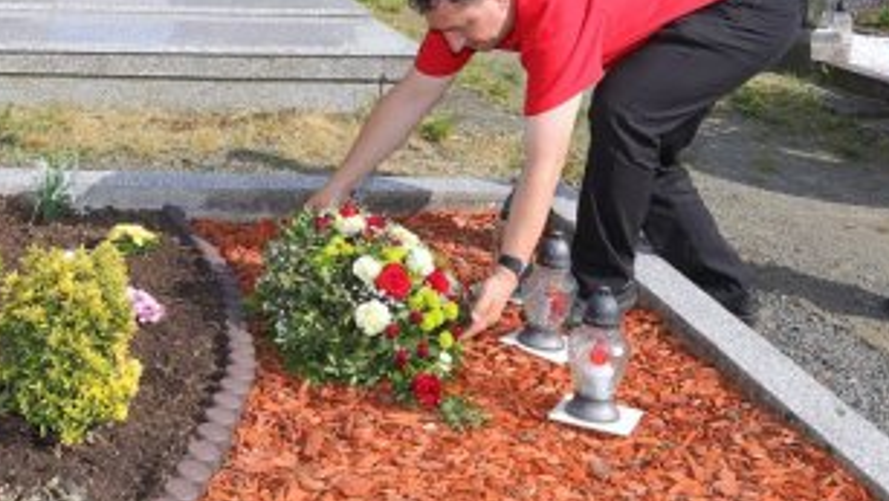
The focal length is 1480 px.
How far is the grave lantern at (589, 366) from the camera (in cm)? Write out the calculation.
Edges: (600, 289), (589, 427)
Actual span ≈ 32.7 cm
Apparent span = sqrt((600 - 589)^2 + (427 - 289)^2) = 138 px
Depth = focal length * actual span / apparent span = 1480 * 32.7 / 138 = 350.7 cm
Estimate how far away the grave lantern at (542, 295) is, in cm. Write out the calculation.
Edges: (564, 231), (519, 351)
Actual span ≈ 34.4 cm
Apparent span = sqrt((564 - 519)^2 + (351 - 231)^2) = 128 px
Depth = focal length * actual span / apparent span = 1480 * 34.4 / 128 = 397.8 cm
